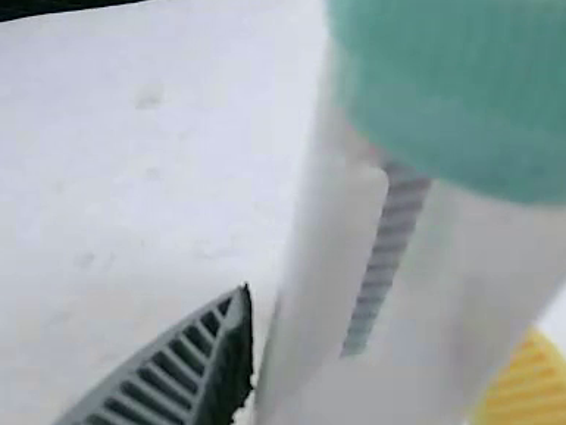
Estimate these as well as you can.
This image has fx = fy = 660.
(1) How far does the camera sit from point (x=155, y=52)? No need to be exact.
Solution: 41 cm
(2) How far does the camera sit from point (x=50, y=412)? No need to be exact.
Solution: 24 cm
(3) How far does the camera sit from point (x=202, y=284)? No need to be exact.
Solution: 28 cm
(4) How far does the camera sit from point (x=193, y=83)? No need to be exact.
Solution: 39 cm
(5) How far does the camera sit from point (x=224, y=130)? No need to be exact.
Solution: 36 cm
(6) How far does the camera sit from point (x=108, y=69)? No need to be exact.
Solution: 39 cm
